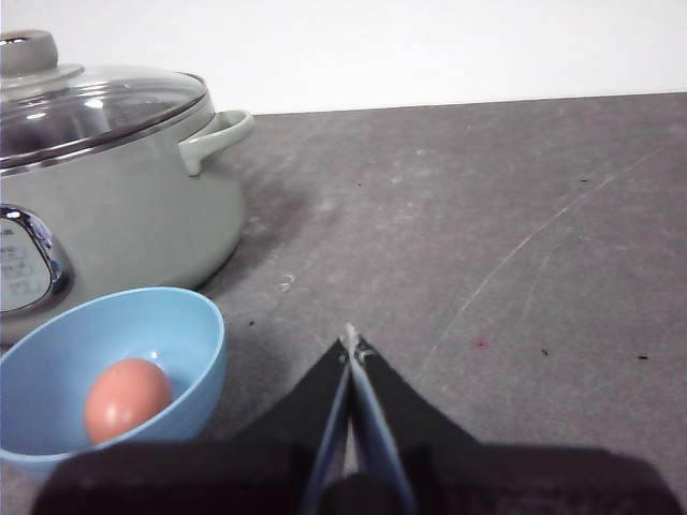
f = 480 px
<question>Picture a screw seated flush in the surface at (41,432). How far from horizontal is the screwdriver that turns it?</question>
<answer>approximately 32°</answer>
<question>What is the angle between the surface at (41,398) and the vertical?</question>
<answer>approximately 25°</answer>
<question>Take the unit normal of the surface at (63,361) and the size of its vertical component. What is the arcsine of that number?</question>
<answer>approximately 22°</answer>
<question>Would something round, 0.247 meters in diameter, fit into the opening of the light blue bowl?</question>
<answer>no</answer>
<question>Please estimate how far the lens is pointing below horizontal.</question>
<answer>approximately 32°</answer>
